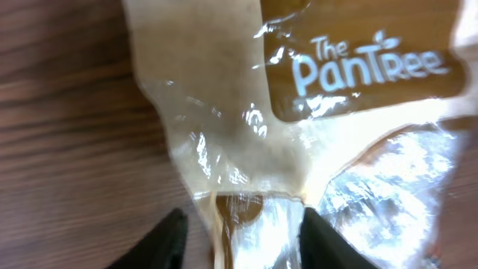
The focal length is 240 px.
shift to point the jaws at the tan Pantree pouch (cm; use signs: + is right and down) ... +2, -5
the tan Pantree pouch forward distance from tips along the tool axis (cm) ... 3
